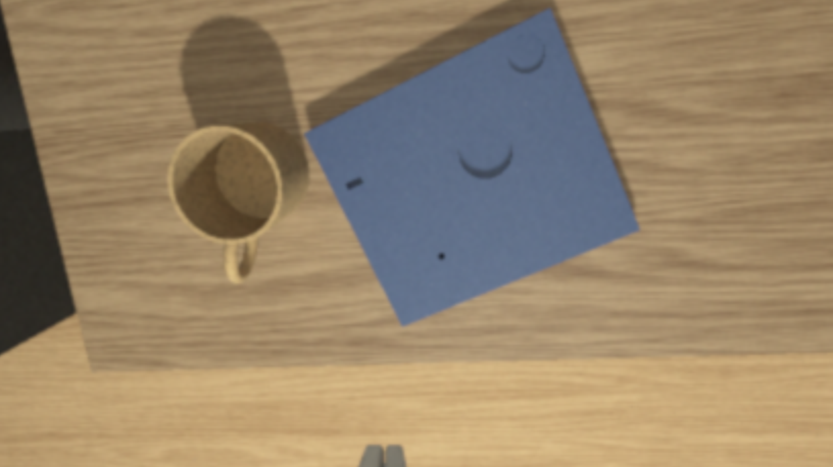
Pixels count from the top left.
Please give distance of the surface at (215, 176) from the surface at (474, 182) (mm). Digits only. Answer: 205
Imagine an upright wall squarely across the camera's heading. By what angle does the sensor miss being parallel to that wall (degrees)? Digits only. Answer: 75
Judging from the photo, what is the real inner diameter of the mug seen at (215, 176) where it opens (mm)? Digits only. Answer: 75
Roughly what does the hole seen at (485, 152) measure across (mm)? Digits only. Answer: 38
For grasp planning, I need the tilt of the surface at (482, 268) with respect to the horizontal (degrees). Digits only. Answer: 0
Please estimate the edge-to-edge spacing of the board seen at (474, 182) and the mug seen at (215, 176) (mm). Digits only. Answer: 12
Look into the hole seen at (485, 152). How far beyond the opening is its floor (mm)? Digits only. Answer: 6
